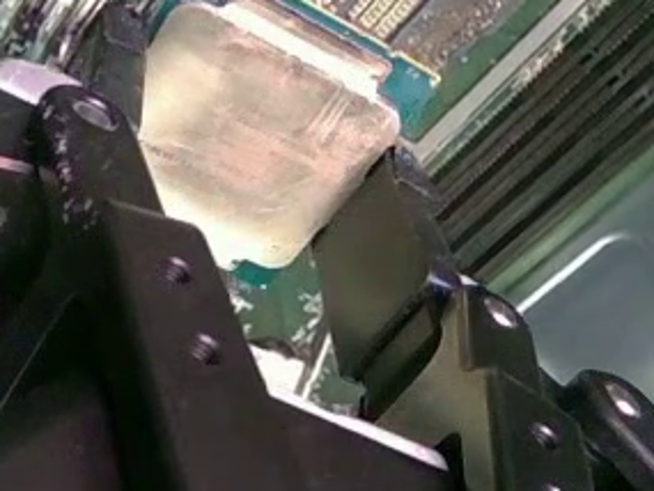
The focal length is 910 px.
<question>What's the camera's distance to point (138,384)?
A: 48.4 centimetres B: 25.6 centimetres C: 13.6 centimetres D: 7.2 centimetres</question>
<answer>D</answer>
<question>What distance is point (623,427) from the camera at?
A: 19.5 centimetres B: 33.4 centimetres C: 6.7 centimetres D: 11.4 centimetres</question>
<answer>D</answer>
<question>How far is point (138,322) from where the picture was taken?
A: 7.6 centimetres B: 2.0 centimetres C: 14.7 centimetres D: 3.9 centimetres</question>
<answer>A</answer>
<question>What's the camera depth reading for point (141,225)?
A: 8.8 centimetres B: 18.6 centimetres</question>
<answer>A</answer>
